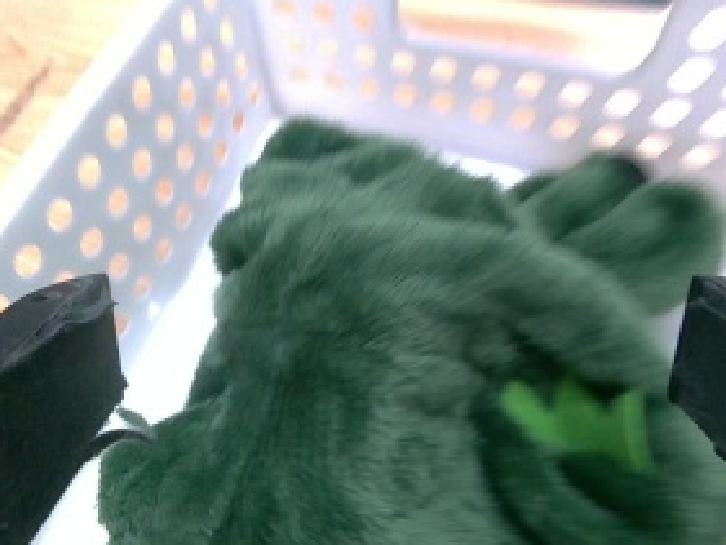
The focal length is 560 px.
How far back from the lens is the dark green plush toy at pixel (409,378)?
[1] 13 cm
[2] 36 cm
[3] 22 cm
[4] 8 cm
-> [1] 13 cm
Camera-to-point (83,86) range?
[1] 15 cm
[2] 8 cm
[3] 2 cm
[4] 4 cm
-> [1] 15 cm
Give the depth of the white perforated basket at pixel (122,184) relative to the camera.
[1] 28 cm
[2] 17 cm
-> [2] 17 cm
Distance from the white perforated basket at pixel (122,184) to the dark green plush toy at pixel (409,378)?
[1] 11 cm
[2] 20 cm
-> [1] 11 cm
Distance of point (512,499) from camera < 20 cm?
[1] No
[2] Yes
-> [2] Yes
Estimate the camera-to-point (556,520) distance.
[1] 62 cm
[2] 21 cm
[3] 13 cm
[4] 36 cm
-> [3] 13 cm
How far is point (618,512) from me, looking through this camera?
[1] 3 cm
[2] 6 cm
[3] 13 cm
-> [3] 13 cm
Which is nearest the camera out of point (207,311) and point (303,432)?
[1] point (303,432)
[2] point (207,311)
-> [1] point (303,432)
